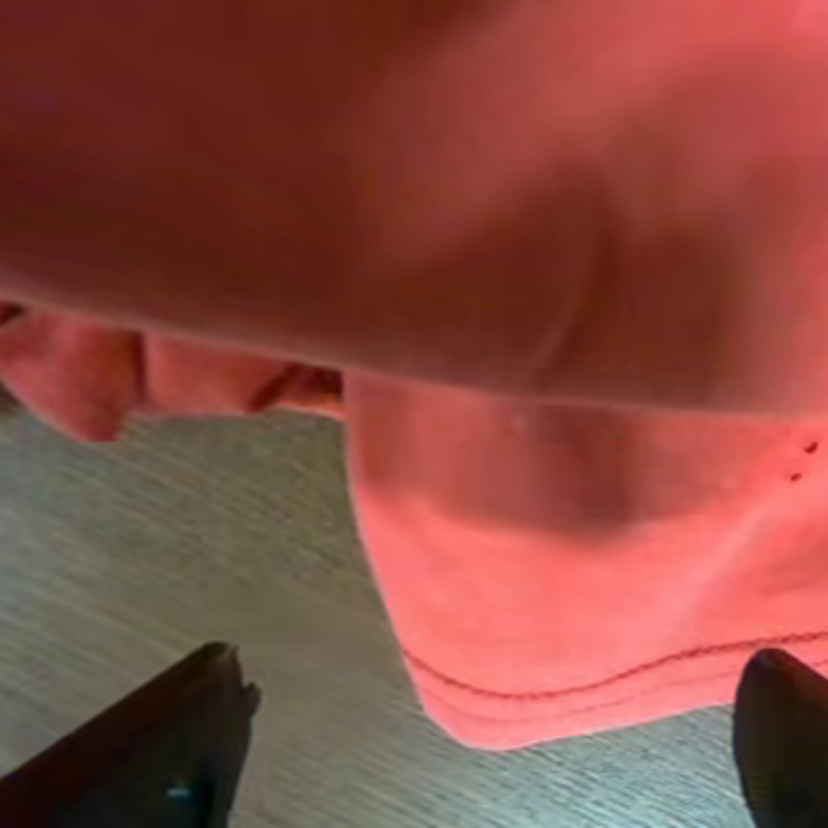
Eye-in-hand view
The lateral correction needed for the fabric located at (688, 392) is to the right.
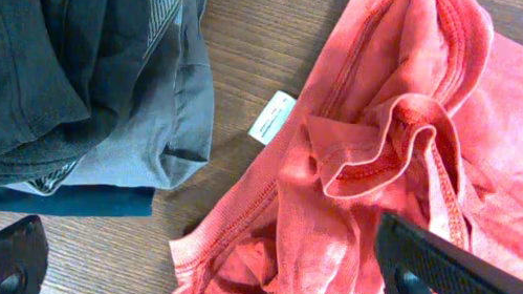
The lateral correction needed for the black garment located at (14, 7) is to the left.
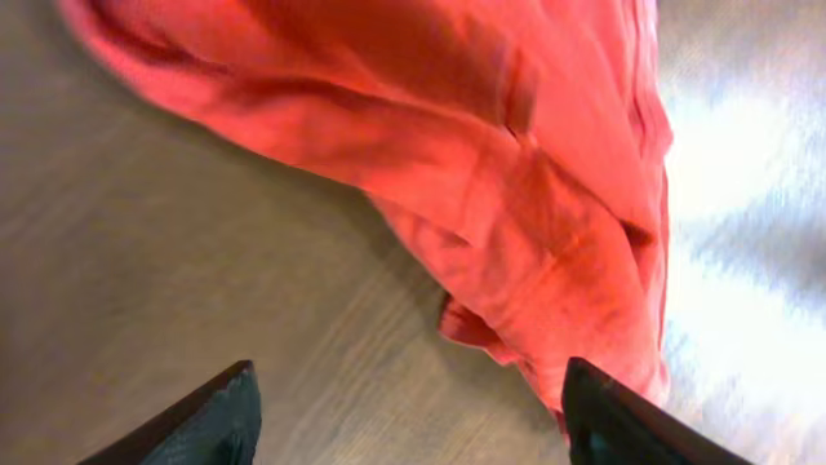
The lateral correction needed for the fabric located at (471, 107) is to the right.
